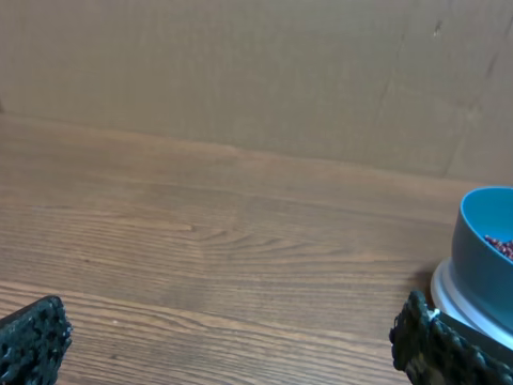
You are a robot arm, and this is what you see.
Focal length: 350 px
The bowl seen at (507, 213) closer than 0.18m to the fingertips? No
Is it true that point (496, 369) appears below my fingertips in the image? Yes
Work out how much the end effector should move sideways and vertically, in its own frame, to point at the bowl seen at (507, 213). Right by 0.269m; down by 0.097m
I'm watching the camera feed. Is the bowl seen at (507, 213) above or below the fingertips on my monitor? Above
